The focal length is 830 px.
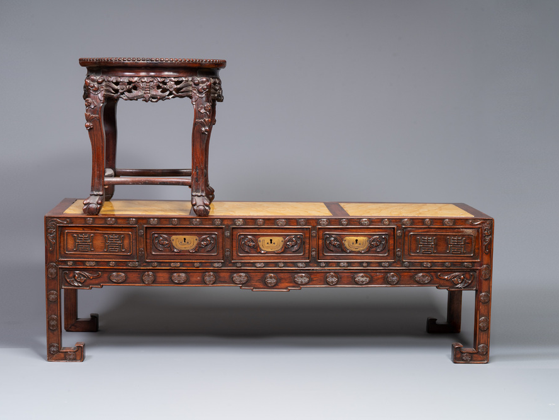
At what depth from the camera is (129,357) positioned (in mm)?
4411

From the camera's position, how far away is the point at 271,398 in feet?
12.8

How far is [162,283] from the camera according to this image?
435cm

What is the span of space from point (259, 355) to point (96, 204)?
3.88ft

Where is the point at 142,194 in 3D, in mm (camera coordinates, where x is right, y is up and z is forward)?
(-1003, 113, 6050)

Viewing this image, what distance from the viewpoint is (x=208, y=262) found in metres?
4.33

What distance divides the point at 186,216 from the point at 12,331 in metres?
1.33

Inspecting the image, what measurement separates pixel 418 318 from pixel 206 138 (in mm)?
1812

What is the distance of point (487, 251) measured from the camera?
4.37m

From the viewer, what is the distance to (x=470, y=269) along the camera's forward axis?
4.39 meters

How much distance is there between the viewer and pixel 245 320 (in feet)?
16.6

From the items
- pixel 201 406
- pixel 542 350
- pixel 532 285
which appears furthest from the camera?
pixel 532 285

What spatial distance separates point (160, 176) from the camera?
4717 mm

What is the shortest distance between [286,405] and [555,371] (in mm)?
1471

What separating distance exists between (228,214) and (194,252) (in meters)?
0.27

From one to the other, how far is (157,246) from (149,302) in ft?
3.78

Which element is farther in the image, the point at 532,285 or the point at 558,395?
the point at 532,285

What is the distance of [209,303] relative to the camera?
212 inches

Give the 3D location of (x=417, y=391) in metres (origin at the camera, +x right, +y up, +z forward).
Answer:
(0.67, -0.88, 4.02)

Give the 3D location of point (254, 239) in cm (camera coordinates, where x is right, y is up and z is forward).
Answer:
(-13, -15, 433)

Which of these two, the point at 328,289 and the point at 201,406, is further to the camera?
the point at 328,289

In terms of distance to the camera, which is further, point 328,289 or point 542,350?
point 328,289

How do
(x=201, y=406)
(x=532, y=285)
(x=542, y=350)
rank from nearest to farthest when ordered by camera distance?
(x=201, y=406) → (x=542, y=350) → (x=532, y=285)
